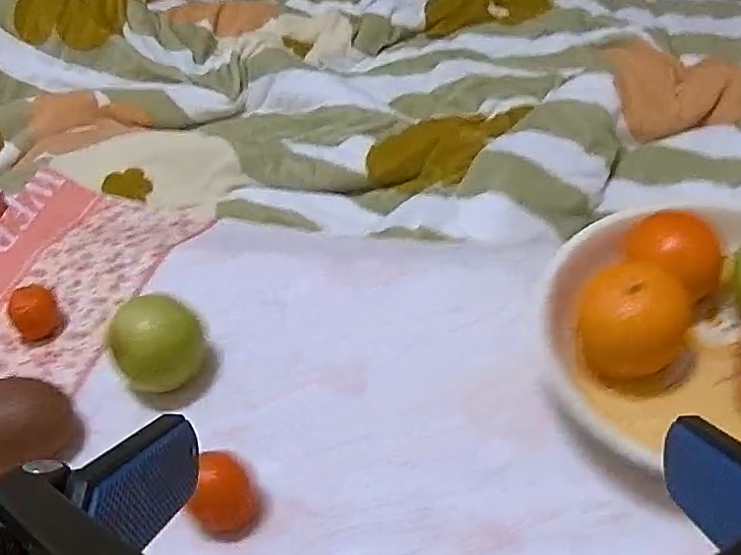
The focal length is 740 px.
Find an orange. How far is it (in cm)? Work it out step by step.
Pixel: (637, 311)
Opposite edges: (634, 261), (634, 378)
Apparent size = 378 - 261 = 117 px
Actual size: about 5.7 cm
Distance from the camera = focal length * actual size / apparent size = 740 * 5.7 / 117 = 36.1 cm
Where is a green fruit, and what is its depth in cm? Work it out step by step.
Pixel: (155, 338)
Opposite edges: (135, 298), (180, 387)
Apparent size = sqrt((180 - 135)^2 + (387 - 298)^2) = 100 px
Actual size: about 5.3 cm
Distance from the camera = focal length * actual size / apparent size = 740 * 5.3 / 100 = 39.2 cm
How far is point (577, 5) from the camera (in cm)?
116.9
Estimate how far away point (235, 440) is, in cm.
35.9
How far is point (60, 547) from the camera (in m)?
0.070
